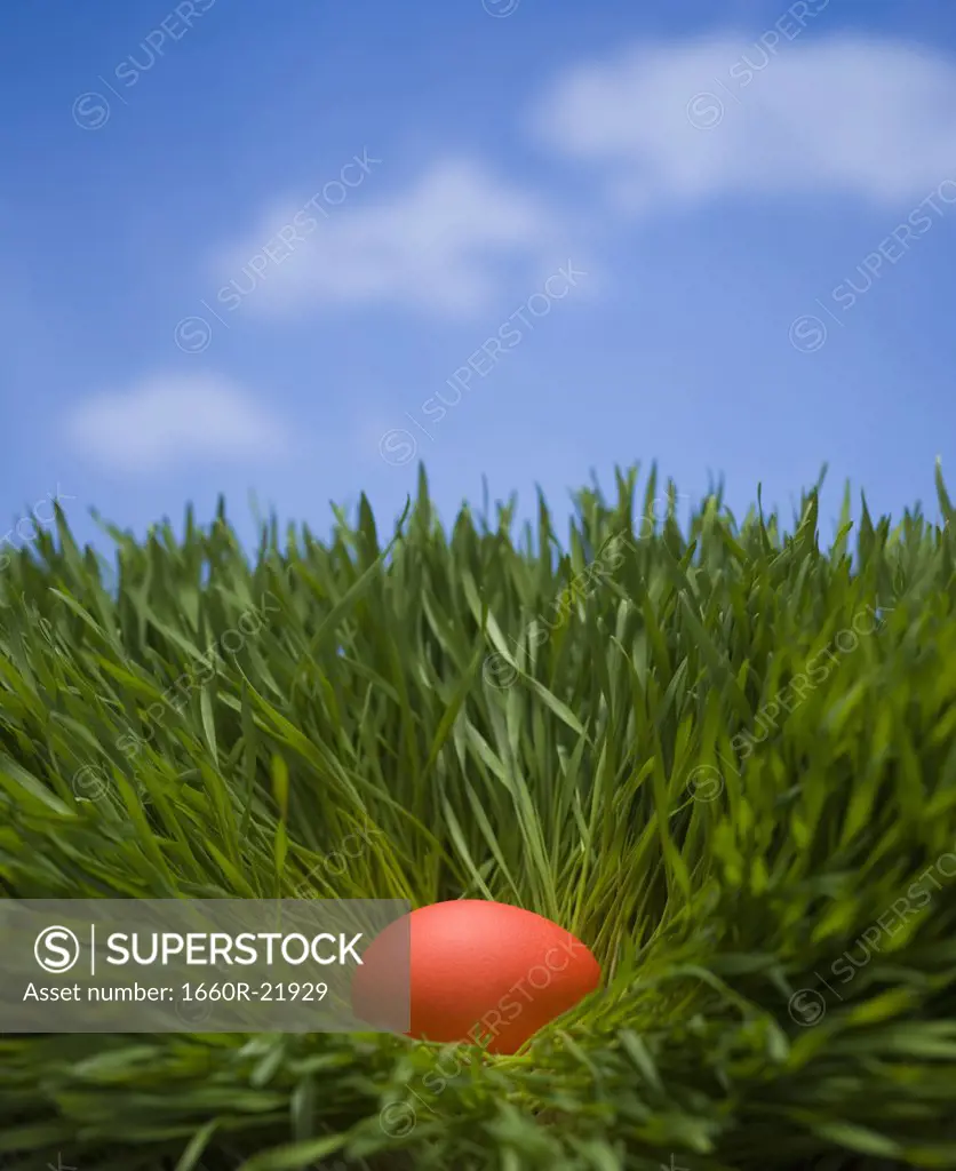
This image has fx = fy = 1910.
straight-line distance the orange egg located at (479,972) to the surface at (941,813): 11cm
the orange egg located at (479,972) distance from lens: 43cm
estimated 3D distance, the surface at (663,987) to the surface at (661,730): 8cm
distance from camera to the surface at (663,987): 41cm
